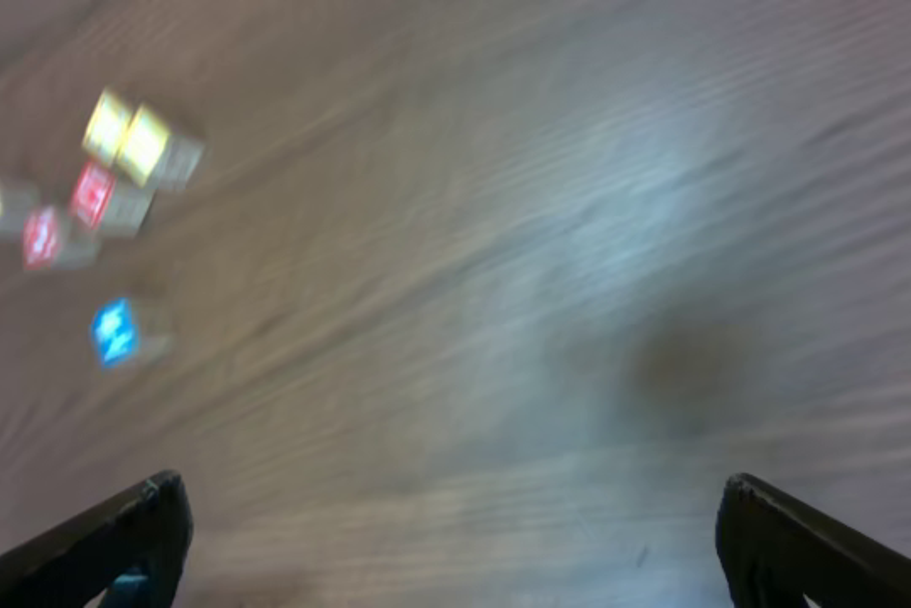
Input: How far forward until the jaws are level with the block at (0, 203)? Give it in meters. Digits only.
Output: 0.293
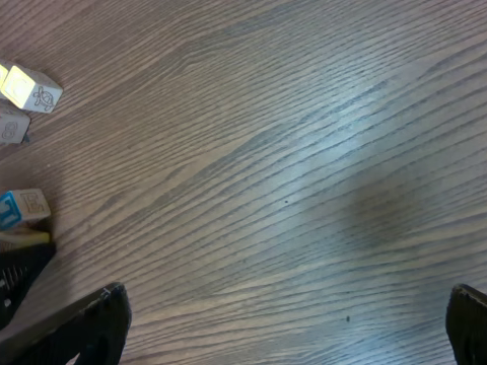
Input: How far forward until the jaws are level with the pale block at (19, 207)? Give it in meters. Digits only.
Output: 0.196
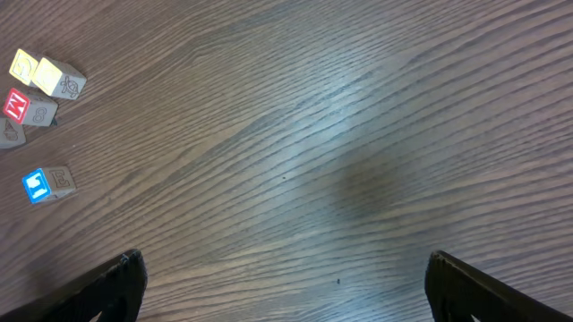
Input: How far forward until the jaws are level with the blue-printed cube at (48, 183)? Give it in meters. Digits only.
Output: 0.195
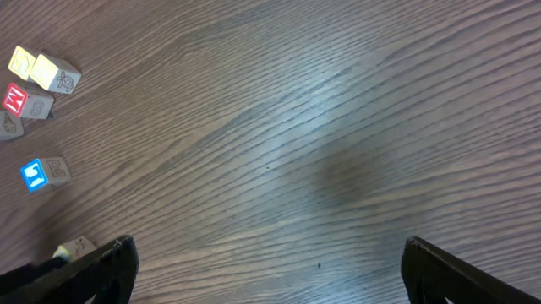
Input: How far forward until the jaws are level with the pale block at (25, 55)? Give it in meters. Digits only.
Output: 0.246
